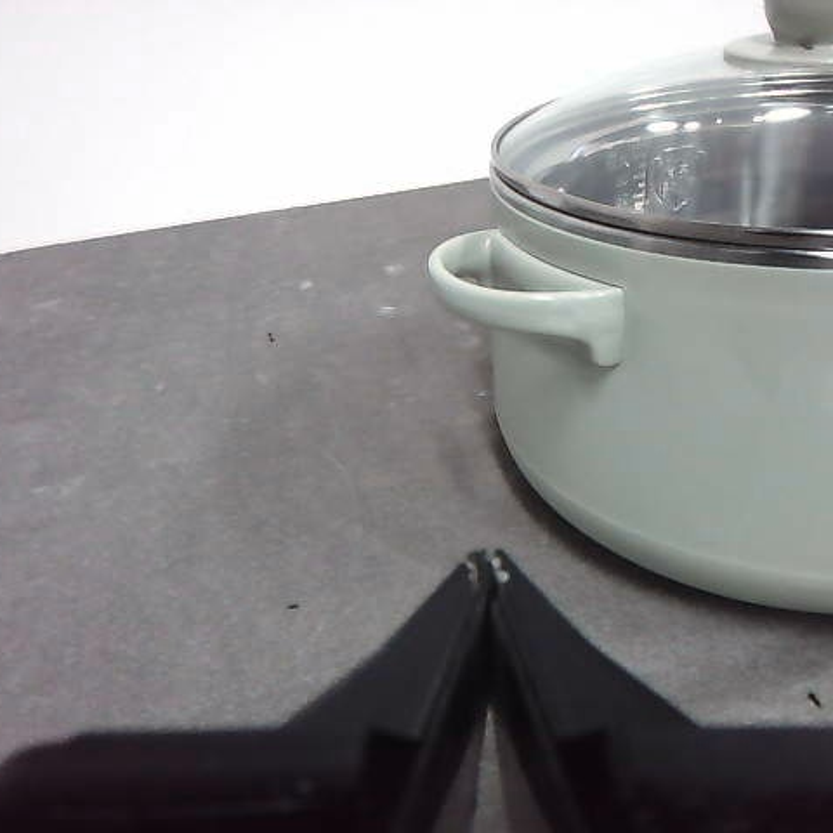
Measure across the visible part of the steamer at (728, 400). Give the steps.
True size ~ 18.8 cm
Opposite edges: (728, 44), (728, 597)
Size in the image = 597 - 44 = 553 px
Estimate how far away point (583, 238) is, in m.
0.225
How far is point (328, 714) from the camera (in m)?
0.081
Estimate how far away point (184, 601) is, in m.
0.304
